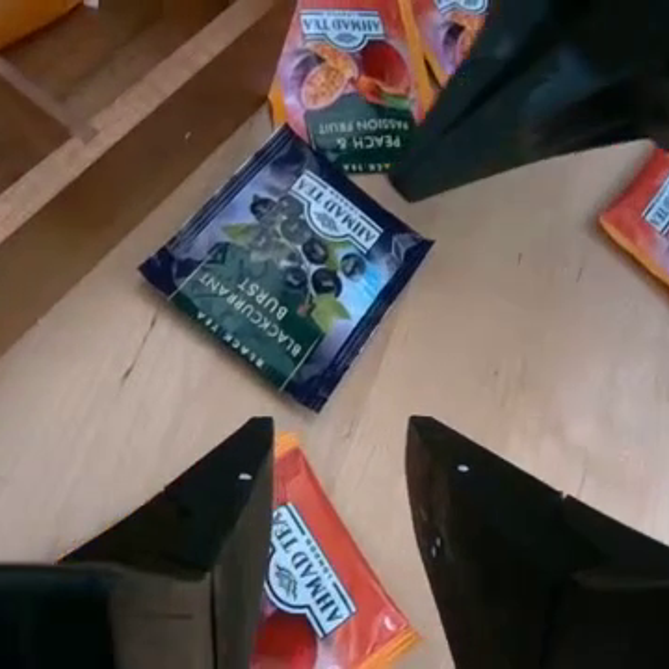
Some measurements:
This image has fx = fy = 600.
Suppose another picture is butted against this photo's right edge. Is the wooden tray seen at <39, 205> nearer that shared border than the opposite edge?
no
If a spotlight crossed the photo starting at the left edge, would it light the wooden tray seen at <39, 205> before or after lighting the centre?
before
